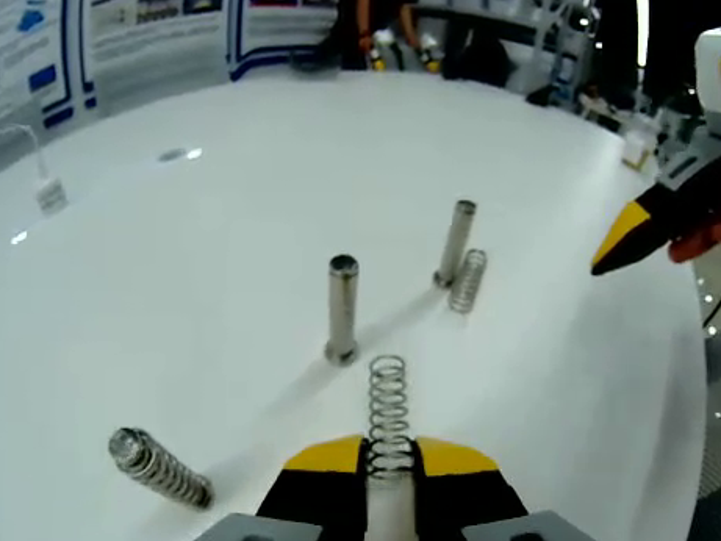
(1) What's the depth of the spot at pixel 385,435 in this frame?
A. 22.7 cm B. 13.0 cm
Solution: B. 13.0 cm
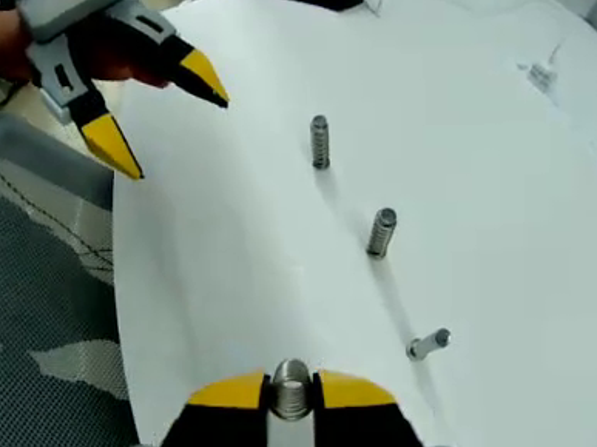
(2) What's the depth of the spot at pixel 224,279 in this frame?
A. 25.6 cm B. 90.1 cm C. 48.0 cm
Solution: A. 25.6 cm
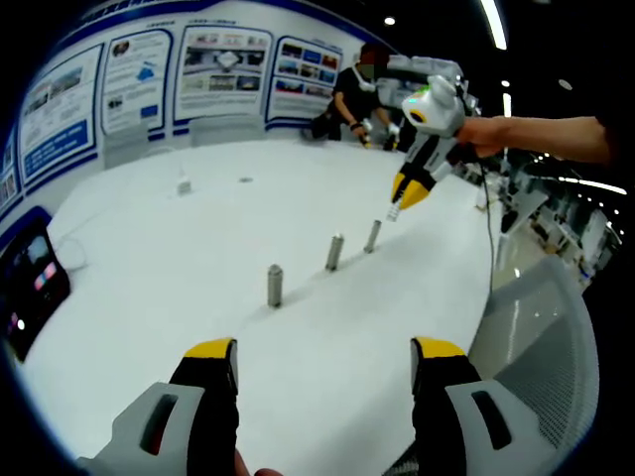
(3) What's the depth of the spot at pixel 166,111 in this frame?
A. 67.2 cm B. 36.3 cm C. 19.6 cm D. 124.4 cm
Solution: D. 124.4 cm
